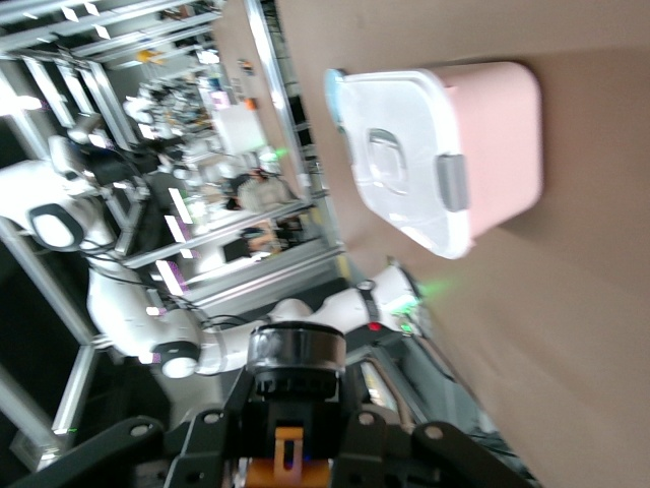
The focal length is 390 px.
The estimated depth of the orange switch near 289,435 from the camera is 11.7 cm.
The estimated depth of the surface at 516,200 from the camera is 49.4 cm.
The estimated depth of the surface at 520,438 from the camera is 82.8 cm.
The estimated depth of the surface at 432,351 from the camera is 116.7 cm.
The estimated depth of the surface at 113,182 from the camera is 64.9 cm.
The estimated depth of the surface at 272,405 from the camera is 12.5 cm.
